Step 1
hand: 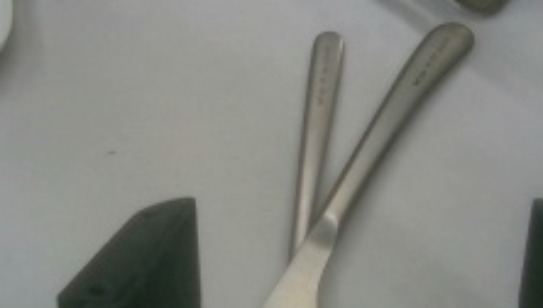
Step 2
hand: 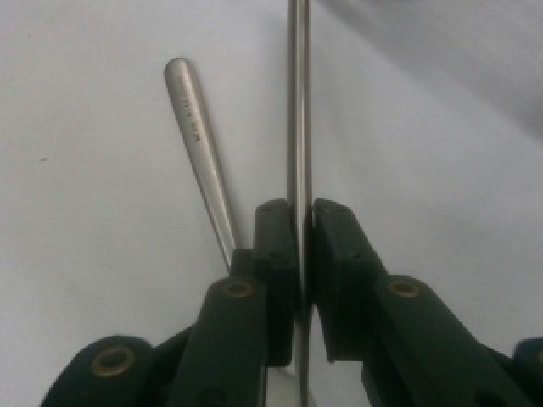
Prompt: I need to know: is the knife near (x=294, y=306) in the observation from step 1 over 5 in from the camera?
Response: yep

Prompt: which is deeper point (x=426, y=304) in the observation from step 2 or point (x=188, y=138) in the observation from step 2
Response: Given point (x=426, y=304) in the observation from step 2 and point (x=188, y=138) in the observation from step 2, the farther one from the lens is point (x=188, y=138) in the observation from step 2.

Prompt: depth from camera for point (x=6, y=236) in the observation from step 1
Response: Point (x=6, y=236) in the observation from step 1 sits 8.1 in from the camera.

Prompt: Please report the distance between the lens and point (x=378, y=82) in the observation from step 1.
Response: Along the camera's viewing axis, point (x=378, y=82) in the observation from step 1 is 8.7 in out.

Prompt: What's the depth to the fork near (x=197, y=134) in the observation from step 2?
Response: The fork near (x=197, y=134) in the observation from step 2 sits 5.9 in from the camera.

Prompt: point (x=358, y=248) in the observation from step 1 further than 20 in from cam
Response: nope

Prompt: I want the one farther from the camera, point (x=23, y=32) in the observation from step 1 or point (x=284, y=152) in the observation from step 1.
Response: Between point (x=23, y=32) in the observation from step 1 and point (x=284, y=152) in the observation from step 1, the more distant from the lens is point (x=23, y=32) in the observation from step 1.

